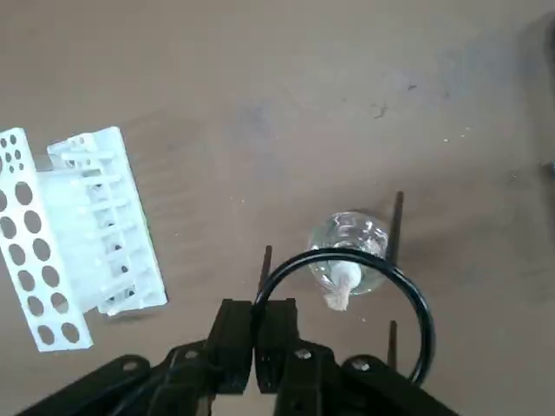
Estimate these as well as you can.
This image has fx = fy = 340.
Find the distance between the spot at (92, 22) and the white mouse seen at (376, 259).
no white mouse visible

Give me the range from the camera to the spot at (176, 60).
35.6 cm

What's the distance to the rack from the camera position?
36.5 cm

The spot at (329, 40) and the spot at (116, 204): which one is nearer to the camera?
the spot at (329, 40)

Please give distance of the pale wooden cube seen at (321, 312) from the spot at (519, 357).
no pale wooden cube in view

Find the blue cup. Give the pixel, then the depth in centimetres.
not found

